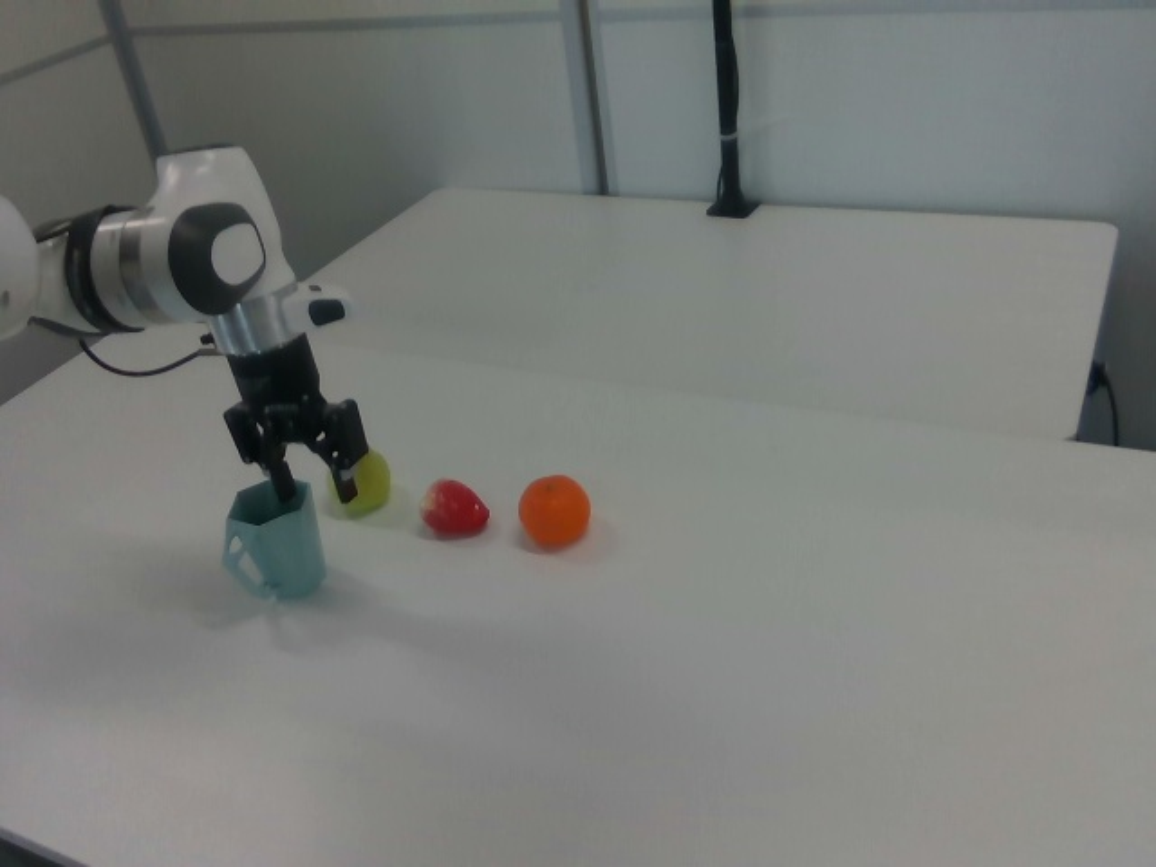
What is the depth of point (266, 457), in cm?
108.0
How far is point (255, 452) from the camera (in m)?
1.095
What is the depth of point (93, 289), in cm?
87.6
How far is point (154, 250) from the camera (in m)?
0.855
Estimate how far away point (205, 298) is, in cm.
87.7
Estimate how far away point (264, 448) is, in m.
1.068
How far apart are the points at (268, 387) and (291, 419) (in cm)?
4.3
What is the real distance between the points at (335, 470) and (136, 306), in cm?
25.2
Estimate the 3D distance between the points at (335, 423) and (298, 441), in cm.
5.5
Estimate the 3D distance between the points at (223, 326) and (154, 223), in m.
0.133
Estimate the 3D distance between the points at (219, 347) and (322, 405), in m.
0.107
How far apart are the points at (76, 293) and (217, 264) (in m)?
0.117
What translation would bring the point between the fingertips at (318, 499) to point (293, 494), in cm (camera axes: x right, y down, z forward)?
-3.0, -0.4, 1.7
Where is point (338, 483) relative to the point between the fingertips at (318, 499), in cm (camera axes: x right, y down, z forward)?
2.8, -1.8, -3.6
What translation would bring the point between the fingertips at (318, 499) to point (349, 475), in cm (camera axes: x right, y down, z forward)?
3.7, -2.5, -3.0
